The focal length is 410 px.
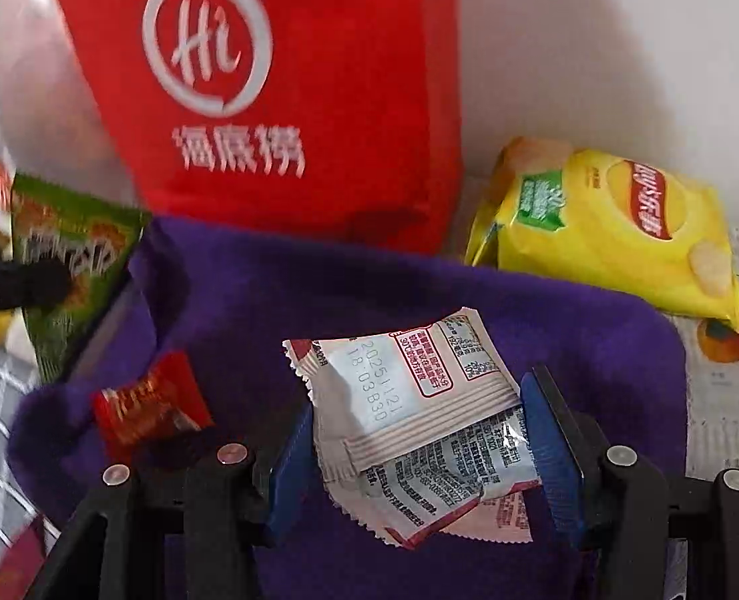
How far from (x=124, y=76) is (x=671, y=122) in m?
0.38

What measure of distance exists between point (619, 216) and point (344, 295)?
167mm

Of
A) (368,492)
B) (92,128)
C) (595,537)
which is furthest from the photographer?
(92,128)

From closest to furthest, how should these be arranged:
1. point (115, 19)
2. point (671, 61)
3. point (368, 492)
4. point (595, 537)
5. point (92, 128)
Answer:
1. point (595, 537)
2. point (368, 492)
3. point (115, 19)
4. point (671, 61)
5. point (92, 128)

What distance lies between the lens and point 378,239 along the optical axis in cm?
22.6

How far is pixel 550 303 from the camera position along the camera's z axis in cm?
19.2

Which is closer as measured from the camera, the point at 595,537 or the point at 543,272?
the point at 595,537

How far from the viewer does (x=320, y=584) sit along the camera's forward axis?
0.15 metres

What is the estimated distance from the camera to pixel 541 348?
0.20 meters

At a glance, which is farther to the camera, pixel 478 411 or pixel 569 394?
pixel 569 394

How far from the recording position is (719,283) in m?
0.18

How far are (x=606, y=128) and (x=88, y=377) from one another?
40.2 cm

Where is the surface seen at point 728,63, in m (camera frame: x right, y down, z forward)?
(0.249, -0.166, 0.170)

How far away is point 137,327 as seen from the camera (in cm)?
24.4

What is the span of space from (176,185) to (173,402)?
145 mm

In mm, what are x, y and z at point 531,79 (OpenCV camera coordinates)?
(111, -156, 244)

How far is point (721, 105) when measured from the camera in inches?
7.69

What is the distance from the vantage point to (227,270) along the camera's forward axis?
258mm

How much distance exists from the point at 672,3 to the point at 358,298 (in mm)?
287

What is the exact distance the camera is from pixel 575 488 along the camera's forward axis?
0.219 ft

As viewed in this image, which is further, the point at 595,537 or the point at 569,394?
the point at 569,394

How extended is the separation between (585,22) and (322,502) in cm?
32.2

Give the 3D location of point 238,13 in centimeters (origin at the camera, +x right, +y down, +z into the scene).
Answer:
(-6.3, -12.2, 14.2)
